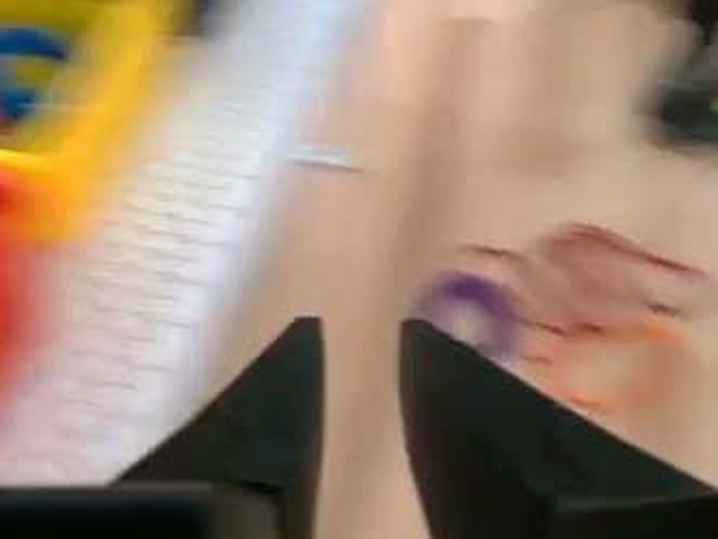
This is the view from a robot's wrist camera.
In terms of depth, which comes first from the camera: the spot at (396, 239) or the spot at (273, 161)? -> the spot at (273, 161)
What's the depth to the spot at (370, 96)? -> 48.1 cm
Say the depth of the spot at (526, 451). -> 6.8 cm
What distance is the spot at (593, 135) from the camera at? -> 46.0 cm
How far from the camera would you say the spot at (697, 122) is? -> 46.6 cm
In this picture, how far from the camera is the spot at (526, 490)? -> 6.2 cm
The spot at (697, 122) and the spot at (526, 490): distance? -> 46.7 cm
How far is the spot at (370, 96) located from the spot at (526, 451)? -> 43.6 cm
